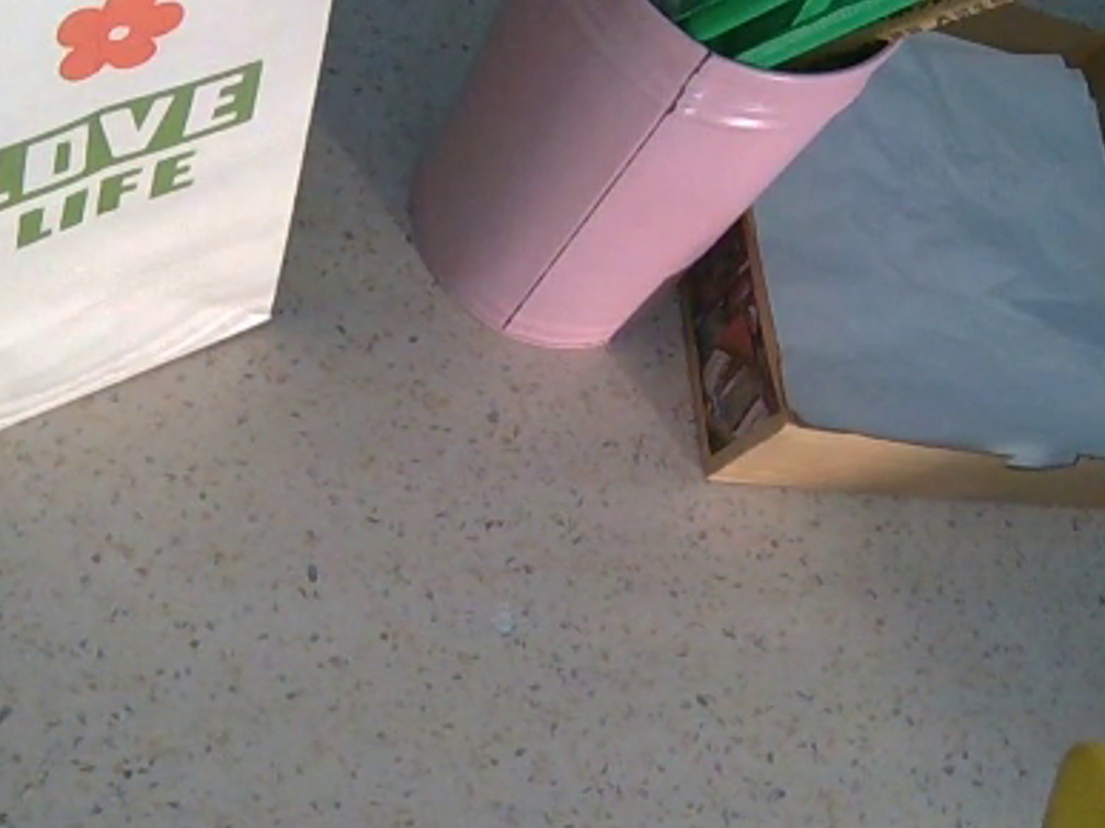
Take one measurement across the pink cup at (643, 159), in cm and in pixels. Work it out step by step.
True size ≈ 9.2 cm
Opposite edges: (481, 53), (734, 219)
Apparent size = √((734 - 481)² + (219 - 53)²) = 303 px
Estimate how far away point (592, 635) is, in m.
0.37
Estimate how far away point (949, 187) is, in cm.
46.2
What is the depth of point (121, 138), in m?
0.24
